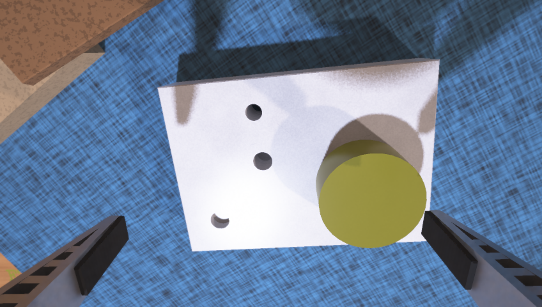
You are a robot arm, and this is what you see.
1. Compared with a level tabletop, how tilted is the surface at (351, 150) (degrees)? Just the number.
90
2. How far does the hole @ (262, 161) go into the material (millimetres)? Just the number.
15
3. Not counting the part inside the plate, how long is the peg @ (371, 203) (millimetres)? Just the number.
21
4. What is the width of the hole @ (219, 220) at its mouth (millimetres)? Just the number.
10
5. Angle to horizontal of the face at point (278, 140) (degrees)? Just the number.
0
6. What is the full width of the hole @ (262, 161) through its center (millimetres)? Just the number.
10
